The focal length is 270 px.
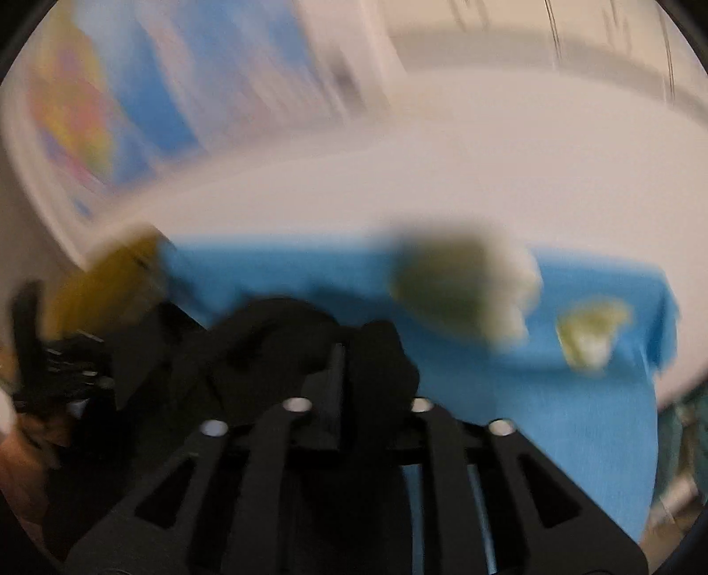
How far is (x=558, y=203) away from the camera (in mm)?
138

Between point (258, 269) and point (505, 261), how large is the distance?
0.23m

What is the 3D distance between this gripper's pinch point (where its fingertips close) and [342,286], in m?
0.12

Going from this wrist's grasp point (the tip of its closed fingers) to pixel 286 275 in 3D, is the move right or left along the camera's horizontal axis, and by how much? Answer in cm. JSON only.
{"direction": "left", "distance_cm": 6.9}

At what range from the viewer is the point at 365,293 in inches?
9.53

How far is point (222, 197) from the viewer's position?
0.24 meters

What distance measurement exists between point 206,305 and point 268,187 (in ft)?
0.67

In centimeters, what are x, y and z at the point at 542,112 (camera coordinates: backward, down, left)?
(-10.5, -10.1, -10.7)

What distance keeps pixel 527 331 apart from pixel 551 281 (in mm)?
49

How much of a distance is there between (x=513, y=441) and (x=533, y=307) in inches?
6.25

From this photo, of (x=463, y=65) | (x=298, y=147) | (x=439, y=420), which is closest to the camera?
(x=439, y=420)

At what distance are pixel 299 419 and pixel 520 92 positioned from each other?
186mm

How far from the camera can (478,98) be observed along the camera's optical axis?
117 mm

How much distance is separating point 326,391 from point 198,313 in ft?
1.08

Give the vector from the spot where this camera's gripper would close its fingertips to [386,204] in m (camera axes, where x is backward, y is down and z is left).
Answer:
(-0.062, -0.096, -0.021)

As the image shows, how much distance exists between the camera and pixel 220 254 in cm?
29.5

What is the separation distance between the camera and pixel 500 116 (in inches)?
4.68

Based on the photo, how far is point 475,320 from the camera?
8.24 inches

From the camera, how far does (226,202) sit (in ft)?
0.80

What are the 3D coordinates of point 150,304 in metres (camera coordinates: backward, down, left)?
(-0.326, 0.025, 0.306)

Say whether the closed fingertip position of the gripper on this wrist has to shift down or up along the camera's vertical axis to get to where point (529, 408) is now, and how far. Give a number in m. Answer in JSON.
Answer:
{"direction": "down", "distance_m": 0.054}

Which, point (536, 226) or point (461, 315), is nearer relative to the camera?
point (536, 226)

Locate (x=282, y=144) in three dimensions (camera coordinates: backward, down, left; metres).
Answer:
(-0.181, -0.107, 0.054)

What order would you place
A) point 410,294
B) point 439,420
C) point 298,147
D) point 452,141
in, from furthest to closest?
point 410,294 → point 298,147 → point 452,141 → point 439,420

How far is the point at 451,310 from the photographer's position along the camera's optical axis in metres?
0.22

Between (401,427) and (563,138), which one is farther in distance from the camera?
(563,138)
